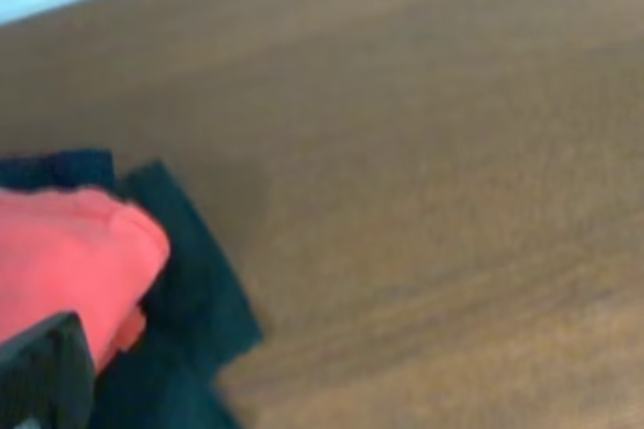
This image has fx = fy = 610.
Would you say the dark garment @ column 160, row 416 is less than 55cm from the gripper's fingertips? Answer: yes
